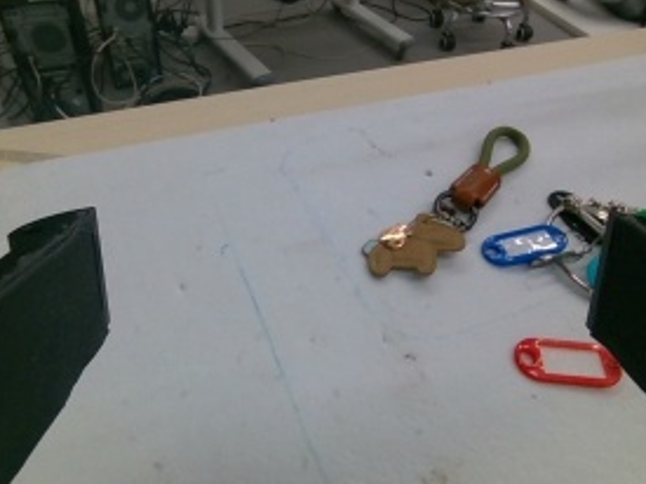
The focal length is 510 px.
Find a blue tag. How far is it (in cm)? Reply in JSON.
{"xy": [525, 245], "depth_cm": 28.9}
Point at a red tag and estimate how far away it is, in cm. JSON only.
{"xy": [564, 365], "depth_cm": 23.9}
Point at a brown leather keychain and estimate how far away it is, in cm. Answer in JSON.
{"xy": [438, 229], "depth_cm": 29.0}
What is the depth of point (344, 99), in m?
0.442
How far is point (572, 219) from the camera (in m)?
0.308
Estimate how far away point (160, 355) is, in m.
0.235
